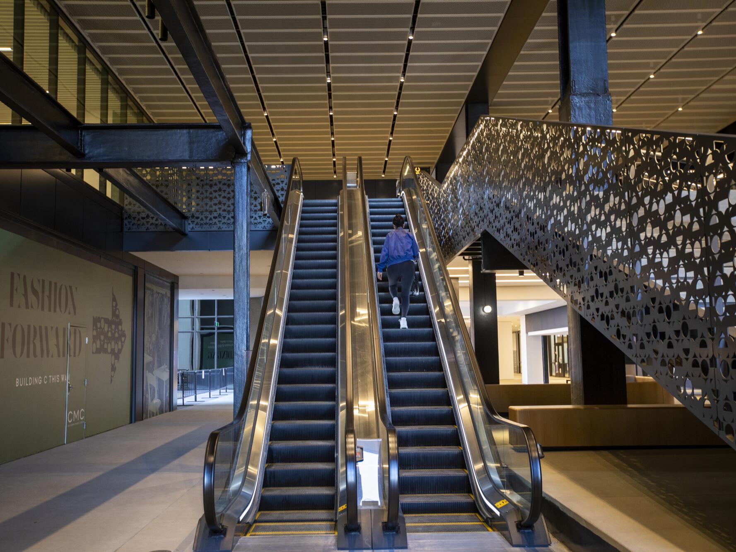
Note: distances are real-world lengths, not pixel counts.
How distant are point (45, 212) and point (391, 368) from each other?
6203 millimetres

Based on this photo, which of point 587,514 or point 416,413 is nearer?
point 587,514

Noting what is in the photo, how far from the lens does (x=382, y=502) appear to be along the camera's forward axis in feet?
18.5

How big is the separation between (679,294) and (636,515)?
6.97 feet

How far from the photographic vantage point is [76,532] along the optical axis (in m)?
5.62

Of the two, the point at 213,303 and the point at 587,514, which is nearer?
the point at 587,514

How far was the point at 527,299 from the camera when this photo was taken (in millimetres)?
23468

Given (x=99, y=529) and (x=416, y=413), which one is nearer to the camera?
(x=99, y=529)

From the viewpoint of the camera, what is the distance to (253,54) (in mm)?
11608

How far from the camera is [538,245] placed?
7.22m

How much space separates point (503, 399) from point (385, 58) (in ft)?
22.2

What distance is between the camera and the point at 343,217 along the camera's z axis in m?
11.3

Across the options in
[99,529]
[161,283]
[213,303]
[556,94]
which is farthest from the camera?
[213,303]

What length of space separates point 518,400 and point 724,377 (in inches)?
343

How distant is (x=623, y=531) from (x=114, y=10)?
9817mm

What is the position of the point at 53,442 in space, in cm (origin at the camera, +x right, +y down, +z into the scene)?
(-516, 273, 1054)

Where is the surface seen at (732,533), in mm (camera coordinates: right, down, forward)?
(2744, 1944, 4949)

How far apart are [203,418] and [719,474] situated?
11136 mm

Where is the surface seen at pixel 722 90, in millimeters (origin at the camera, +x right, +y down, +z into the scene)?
(7441, -3892, 13807)

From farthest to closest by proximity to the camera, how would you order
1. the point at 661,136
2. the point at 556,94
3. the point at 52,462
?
the point at 556,94 → the point at 52,462 → the point at 661,136

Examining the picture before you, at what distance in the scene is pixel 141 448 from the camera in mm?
10418

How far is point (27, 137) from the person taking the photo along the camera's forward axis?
27.0ft

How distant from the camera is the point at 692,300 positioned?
434 cm
